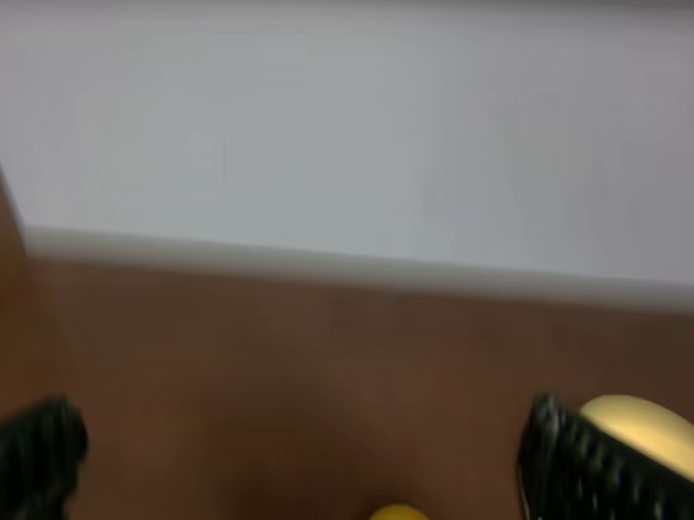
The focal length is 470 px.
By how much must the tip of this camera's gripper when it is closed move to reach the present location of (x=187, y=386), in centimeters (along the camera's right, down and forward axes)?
(-17.2, 10.9, 42.1)

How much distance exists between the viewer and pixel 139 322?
23.18 inches

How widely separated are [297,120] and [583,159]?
14.19 inches

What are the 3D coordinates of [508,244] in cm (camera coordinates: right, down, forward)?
(22.5, -2.1, 68.3)

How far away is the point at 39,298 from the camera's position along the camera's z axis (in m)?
0.611

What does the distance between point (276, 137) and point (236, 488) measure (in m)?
0.412

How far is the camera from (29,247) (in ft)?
2.296

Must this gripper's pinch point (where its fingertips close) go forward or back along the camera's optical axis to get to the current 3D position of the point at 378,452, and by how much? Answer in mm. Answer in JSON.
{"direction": "forward", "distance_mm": 377}

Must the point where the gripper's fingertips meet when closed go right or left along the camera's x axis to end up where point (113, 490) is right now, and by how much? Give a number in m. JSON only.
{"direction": "left", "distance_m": 0.207}

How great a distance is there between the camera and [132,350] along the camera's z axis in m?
0.552

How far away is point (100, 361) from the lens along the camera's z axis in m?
0.533

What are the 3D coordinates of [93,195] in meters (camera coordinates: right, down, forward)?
(-0.378, -0.096, 0.668)

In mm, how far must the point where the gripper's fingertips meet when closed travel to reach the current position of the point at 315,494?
384

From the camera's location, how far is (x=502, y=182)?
0.628m

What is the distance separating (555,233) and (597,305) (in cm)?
12.0

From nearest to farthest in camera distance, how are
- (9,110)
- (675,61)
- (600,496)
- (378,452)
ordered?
1. (600,496)
2. (378,452)
3. (675,61)
4. (9,110)

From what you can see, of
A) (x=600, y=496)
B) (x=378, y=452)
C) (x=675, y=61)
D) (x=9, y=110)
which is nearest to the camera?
(x=600, y=496)

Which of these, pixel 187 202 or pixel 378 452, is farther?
pixel 187 202

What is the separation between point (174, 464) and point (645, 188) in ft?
2.118

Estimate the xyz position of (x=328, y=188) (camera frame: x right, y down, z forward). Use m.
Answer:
(-0.026, -0.098, 0.644)

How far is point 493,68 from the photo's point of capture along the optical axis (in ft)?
1.804

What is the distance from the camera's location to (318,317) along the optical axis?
0.624 m

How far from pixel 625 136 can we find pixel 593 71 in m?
0.095

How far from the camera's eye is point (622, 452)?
2.98 inches

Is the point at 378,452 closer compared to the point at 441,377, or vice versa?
the point at 378,452

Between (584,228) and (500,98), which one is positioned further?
(584,228)

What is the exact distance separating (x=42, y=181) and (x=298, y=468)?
0.555 m
